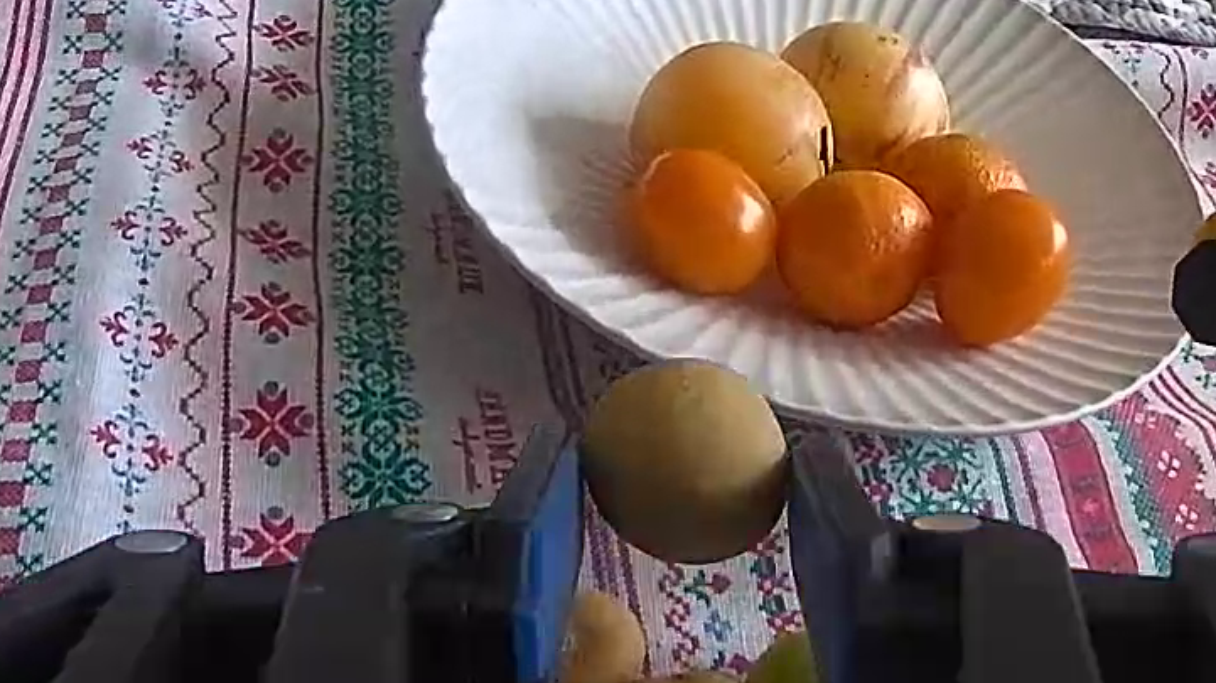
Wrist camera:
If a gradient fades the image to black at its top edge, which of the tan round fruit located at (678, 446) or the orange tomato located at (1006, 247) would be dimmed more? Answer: the orange tomato
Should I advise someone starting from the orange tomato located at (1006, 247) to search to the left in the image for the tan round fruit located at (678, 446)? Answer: yes
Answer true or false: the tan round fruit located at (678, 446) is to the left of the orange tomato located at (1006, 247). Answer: true
